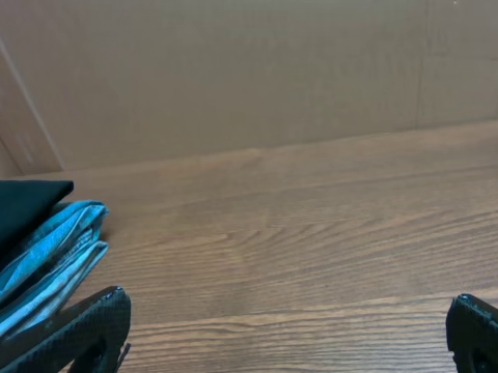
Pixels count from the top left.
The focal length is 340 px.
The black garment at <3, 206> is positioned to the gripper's left.
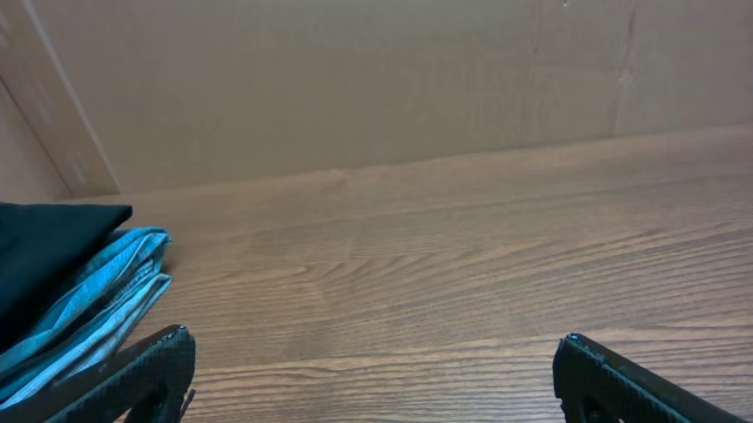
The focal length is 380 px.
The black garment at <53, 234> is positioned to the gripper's left.
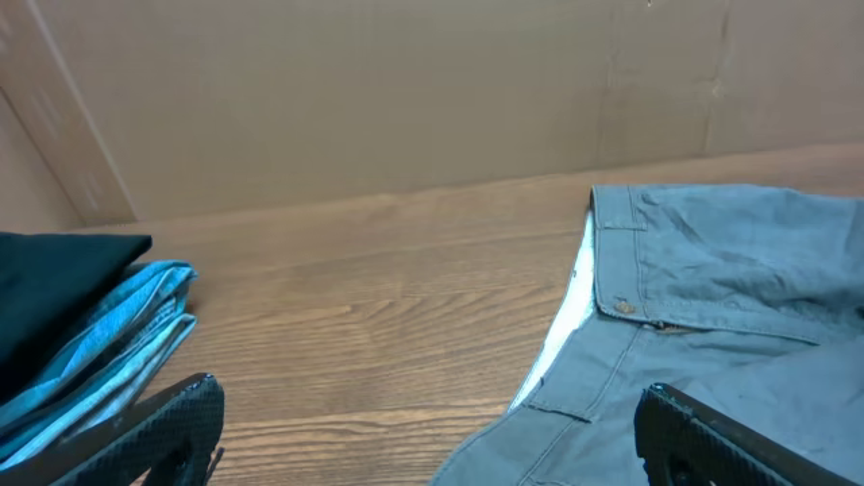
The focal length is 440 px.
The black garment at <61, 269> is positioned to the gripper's left.
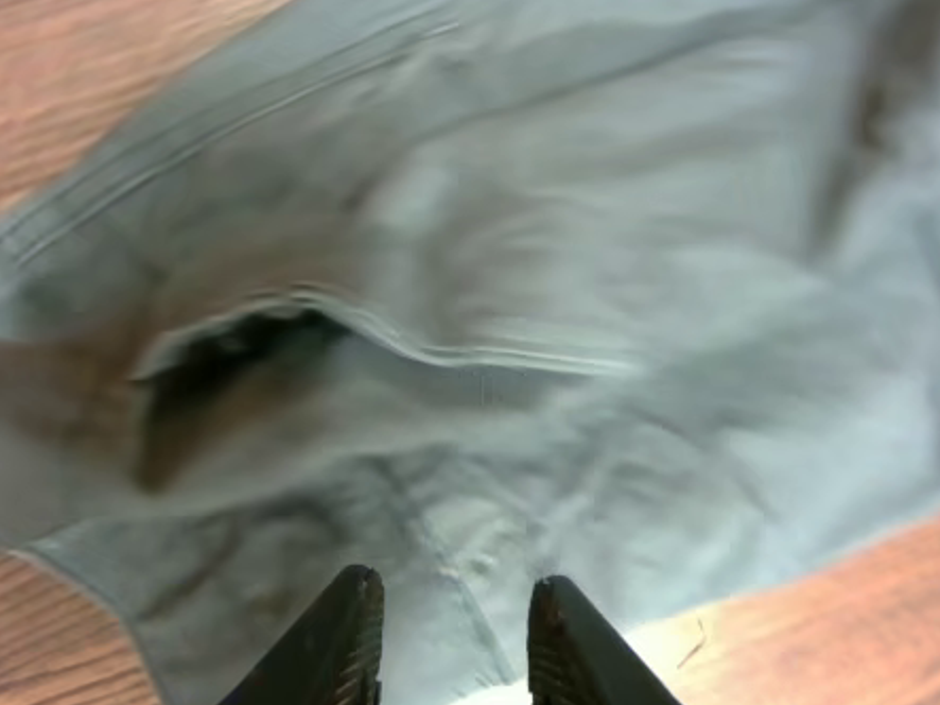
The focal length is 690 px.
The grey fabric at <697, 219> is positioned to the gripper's right.
